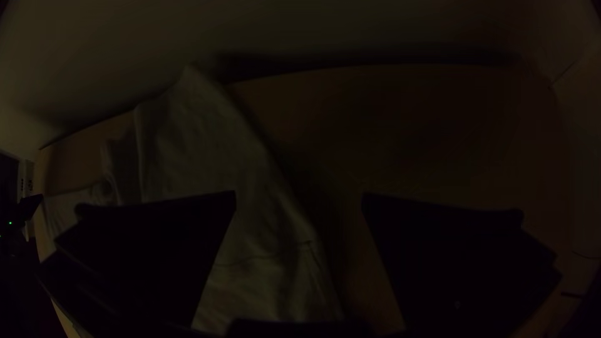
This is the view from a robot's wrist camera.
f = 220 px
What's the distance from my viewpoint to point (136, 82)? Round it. approximately 0.19 m
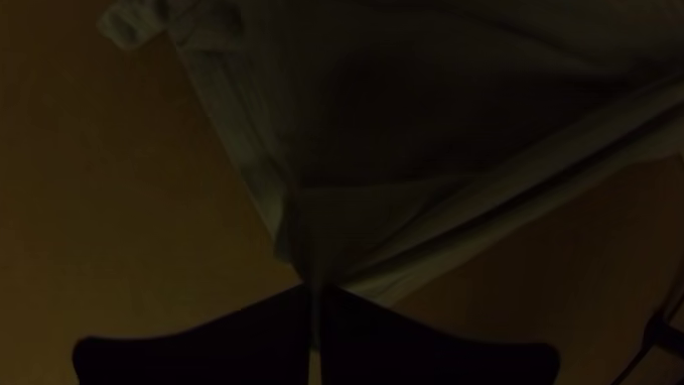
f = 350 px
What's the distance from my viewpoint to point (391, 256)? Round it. approximately 0.16 m
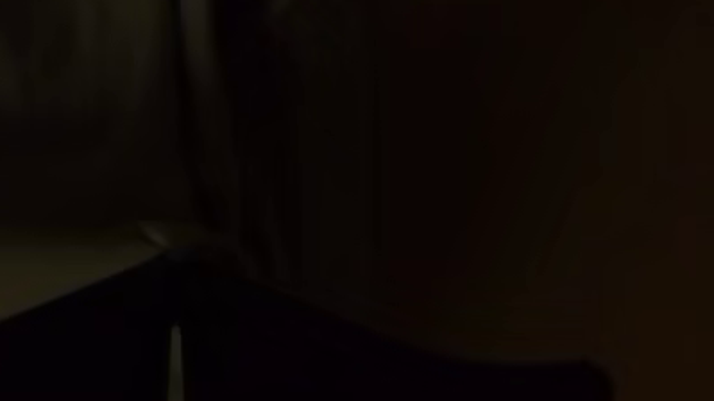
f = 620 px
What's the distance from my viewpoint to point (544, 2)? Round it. approximately 0.20 m
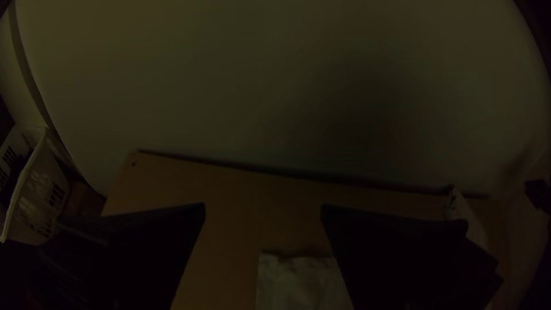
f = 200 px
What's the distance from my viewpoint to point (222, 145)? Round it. approximately 0.31 m
